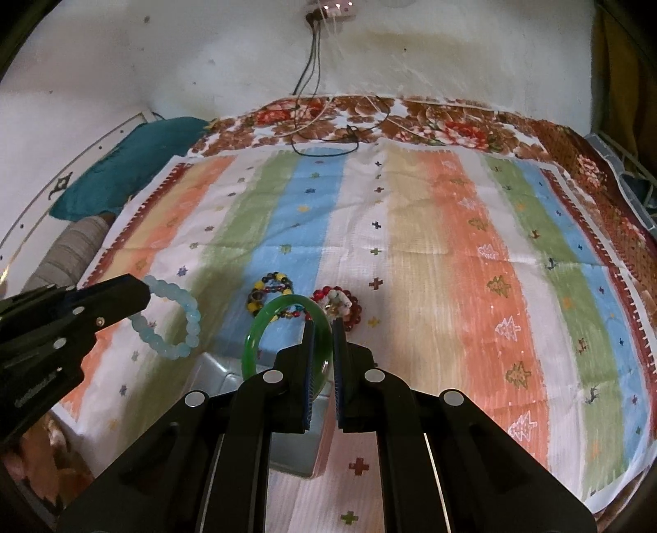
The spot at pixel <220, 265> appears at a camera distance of 39.4 cm.
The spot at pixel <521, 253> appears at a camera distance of 34.1 cm.
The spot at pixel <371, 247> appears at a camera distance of 37.6 cm.
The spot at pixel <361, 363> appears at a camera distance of 8.8 cm.
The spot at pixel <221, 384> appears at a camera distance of 25.3 cm.
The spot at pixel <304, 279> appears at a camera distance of 35.6 cm.
